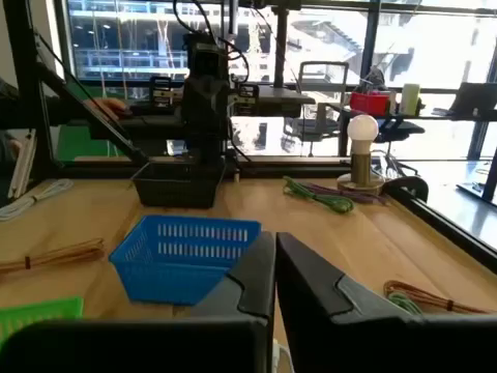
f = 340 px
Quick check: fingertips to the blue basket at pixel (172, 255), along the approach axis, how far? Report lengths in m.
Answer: approximately 0.287 meters
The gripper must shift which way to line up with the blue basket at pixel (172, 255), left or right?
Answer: left
